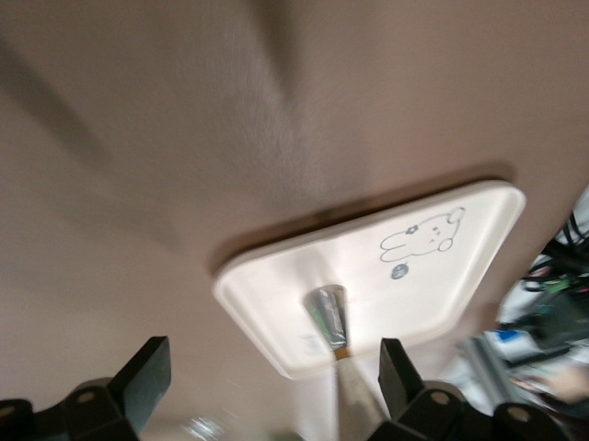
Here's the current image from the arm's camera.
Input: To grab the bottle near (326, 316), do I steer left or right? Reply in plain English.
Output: In this image, the bottle near (326, 316) sits on the gripper's right.
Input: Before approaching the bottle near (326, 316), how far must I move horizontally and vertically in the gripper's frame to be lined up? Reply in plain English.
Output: The sideways and vertical offset from the gripper's axis to the bottle near (326, 316) is 34 mm right and 26 mm down.
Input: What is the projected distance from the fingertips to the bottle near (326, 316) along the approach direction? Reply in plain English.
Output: The forward distance from the fingertips along the approach axis to the bottle near (326, 316) is 132 mm.
